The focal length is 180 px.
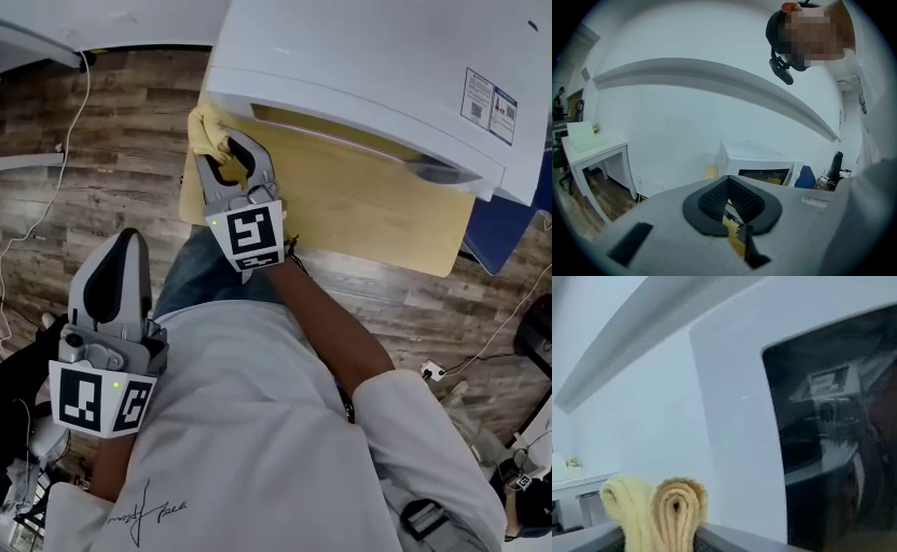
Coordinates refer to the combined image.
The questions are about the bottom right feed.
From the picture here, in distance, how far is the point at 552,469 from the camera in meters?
0.883

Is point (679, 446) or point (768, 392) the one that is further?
point (679, 446)

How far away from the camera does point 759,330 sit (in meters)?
0.101

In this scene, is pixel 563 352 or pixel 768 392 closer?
pixel 768 392

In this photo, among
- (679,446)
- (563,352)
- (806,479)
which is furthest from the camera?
(563,352)

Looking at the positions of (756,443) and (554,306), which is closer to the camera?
(756,443)

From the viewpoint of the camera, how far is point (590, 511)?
1198 mm

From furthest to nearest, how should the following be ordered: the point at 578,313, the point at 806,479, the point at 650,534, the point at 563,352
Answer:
the point at 563,352, the point at 578,313, the point at 806,479, the point at 650,534

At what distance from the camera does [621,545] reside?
69 mm

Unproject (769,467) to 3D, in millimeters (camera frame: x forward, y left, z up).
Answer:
(103, -26, -29)

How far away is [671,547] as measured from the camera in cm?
7.2

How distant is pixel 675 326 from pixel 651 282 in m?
0.191

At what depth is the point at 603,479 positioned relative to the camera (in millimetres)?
815

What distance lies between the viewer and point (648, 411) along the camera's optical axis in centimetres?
78.7

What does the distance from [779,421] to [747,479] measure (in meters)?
0.038

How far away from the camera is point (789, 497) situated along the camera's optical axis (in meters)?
0.098

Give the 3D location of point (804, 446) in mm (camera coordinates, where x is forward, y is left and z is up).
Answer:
(95, -41, -16)

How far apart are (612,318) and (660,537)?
35.56 inches

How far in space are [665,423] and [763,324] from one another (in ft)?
2.252

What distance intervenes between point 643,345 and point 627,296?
0.246 meters

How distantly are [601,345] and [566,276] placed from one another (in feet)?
4.588

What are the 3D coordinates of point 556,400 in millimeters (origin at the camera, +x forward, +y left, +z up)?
(1336, 1616, 179)

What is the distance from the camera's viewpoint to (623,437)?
0.896m
